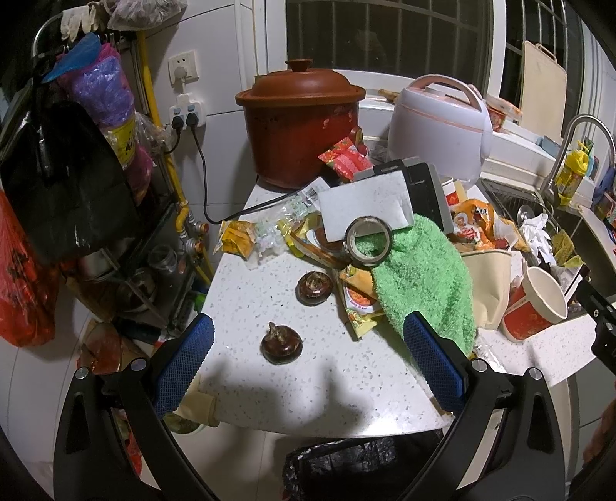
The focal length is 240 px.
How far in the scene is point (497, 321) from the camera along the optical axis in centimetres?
18.2

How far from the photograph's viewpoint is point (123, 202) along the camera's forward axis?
0.955 feet

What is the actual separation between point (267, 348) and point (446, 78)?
510 mm

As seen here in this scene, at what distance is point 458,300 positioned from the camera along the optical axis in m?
0.19

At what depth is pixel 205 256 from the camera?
83.7 centimetres

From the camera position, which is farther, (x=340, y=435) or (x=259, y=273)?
(x=259, y=273)

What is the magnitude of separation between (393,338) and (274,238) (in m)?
0.19

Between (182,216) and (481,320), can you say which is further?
(182,216)

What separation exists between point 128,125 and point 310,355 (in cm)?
44.4

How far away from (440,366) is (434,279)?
0.15 m

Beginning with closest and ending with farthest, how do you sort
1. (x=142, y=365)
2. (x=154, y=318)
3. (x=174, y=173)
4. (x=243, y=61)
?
(x=142, y=365) < (x=243, y=61) < (x=174, y=173) < (x=154, y=318)

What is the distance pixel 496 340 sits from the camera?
0.694 feet

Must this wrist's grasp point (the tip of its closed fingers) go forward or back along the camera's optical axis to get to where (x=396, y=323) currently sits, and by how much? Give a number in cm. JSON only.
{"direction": "forward", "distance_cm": 7.5}

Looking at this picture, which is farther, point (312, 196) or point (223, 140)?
point (223, 140)

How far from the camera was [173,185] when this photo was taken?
2.007ft

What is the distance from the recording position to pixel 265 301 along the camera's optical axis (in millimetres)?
270

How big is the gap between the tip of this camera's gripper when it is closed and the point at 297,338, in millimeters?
96

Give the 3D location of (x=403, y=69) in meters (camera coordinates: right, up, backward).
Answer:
(0.324, 0.625, -0.591)

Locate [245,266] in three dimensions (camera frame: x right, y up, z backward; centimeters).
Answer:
(-8.5, -2.0, -30.8)

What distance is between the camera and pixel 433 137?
32.2 centimetres

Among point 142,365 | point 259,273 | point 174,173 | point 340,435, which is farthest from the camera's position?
point 174,173

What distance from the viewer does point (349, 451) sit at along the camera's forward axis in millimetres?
411

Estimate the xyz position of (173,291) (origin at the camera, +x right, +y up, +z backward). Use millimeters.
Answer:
(-500, -151, -763)

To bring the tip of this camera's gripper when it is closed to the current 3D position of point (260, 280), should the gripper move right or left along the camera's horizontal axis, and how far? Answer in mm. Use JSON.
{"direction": "left", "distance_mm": 62}

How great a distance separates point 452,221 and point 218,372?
0.32 metres

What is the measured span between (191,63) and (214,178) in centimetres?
35.2

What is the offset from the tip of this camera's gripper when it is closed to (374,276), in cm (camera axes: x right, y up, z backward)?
(6.4, 0.9, -9.7)
